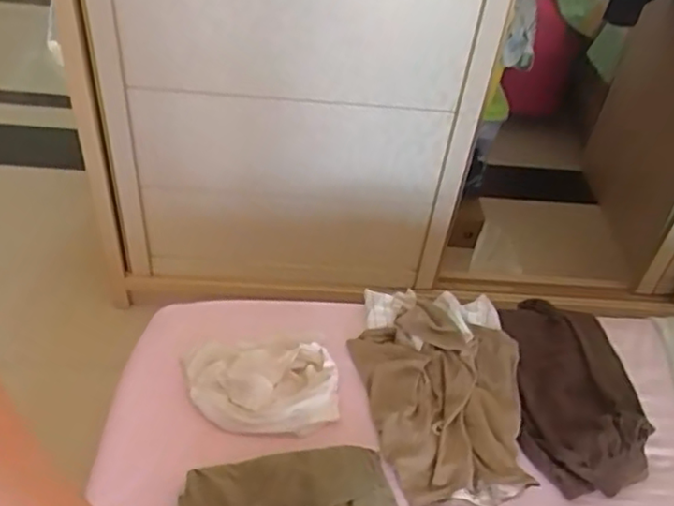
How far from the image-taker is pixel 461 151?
4.619ft

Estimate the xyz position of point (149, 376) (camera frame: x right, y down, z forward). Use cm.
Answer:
(-29.5, 19.3, 100.6)

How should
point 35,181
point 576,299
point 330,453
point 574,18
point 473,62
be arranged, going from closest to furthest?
point 330,453 < point 473,62 < point 576,299 < point 35,181 < point 574,18

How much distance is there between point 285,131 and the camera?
4.535ft

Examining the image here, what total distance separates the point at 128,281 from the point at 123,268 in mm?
37

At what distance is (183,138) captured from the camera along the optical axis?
1365mm

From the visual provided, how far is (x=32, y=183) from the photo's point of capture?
2.187 meters

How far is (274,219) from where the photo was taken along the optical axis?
5.021 feet

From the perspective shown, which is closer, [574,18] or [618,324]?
[618,324]

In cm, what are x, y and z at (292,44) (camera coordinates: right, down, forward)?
(-8.4, -39.5, 121.7)

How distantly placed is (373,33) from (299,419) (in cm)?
74.5

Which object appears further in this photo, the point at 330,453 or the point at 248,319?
the point at 248,319

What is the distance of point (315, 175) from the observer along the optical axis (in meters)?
1.460

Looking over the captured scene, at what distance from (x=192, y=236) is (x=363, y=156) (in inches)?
18.06

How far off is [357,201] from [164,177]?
0.442 m

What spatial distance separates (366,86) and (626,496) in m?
0.867

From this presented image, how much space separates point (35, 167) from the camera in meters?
2.169

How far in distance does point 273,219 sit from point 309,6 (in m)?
0.536

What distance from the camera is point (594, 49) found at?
2.252 metres

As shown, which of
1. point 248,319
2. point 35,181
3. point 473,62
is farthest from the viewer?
point 35,181

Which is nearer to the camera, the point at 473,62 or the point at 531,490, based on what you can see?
the point at 531,490

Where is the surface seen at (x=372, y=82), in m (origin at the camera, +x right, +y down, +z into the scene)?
(0.072, -0.346, 1.306)

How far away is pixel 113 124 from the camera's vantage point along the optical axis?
1309 mm
